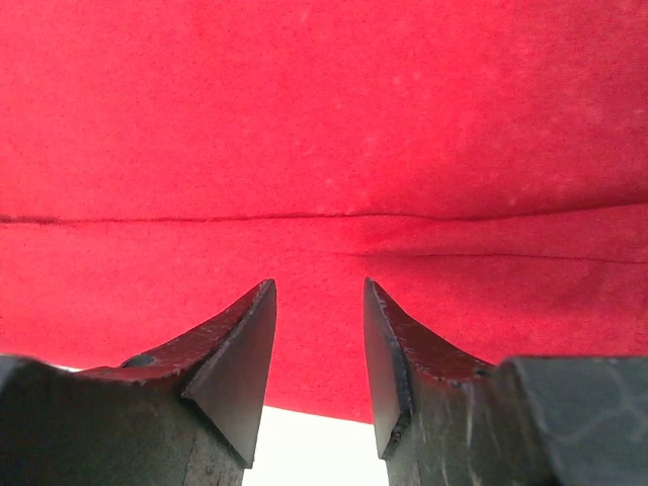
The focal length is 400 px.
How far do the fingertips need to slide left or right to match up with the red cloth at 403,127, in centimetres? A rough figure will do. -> That's 3 centimetres to the right.
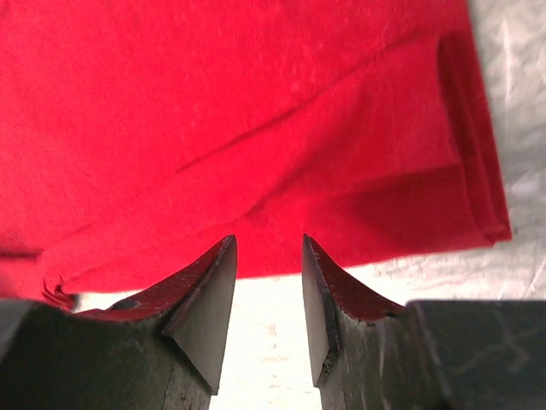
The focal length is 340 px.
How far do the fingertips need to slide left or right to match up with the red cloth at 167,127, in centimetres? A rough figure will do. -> That's 7 centimetres to the left.
